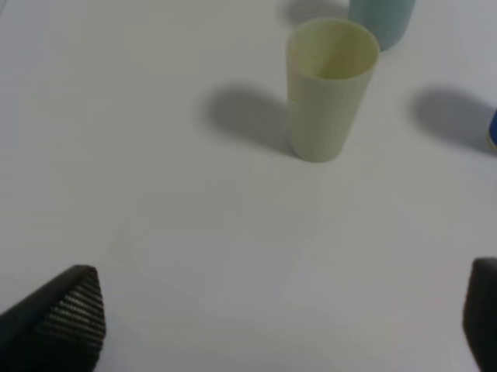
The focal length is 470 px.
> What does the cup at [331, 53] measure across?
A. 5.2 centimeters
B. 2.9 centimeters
A.
